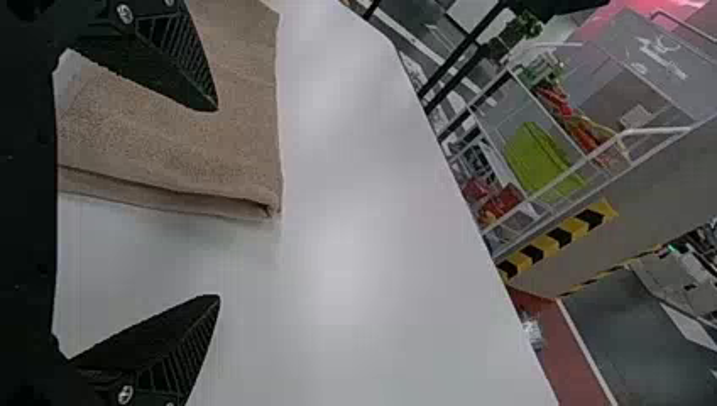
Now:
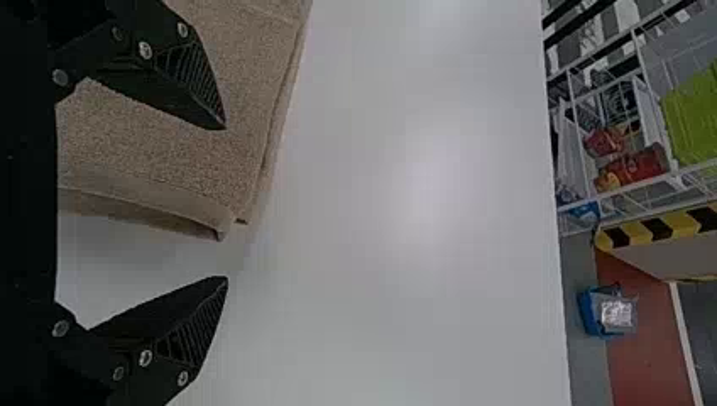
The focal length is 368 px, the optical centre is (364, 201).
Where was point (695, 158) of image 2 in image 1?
[536, 186]
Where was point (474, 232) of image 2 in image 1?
[422, 220]
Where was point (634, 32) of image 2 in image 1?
[471, 109]
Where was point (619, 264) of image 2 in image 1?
[517, 292]
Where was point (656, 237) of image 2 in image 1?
[534, 260]
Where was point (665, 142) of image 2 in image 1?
[515, 181]
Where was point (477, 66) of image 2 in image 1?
[386, 118]
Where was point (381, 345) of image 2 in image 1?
[391, 291]
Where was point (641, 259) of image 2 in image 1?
[530, 284]
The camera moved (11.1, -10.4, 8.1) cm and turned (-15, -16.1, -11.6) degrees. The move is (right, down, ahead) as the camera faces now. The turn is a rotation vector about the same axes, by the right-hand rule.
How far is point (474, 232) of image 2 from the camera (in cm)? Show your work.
In image 1: (422, 220)
Lens distortion: small
Without the rotation = (422, 220) rotated by (15, 16.1, 11.6) degrees = (543, 144)
Parallax in y = 144 - 232 = -88 px
Pixels from centre = 144 - 201 = -57 px
Depth = (focal length · move down - pixels from centre · move ahead) / parallax = (368 · (-10.4) - (-57) · 8.1) / (-88) = (-3827.2 - (-461.7)) / (-88) = -3365.5 / (-88) = 38.2 cm
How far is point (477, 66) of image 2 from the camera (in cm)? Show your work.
In image 1: (386, 118)
Lens distortion: small
Without the rotation = (386, 118) rotated by (15, 16.1, 11.6) degrees = (533, 17)
Parallax in x = 533 - 477 = 56 px
Pixels from centre = 533 - 364 = 169 px
Depth = (focal length · move right - pixels from centre · move ahead) / parallax = (368 · 11.1 - 169 · 8.1) / 56 = (4084.8 - 1368.9) / 56 = 2715.9 / 56 = 48.5 cm
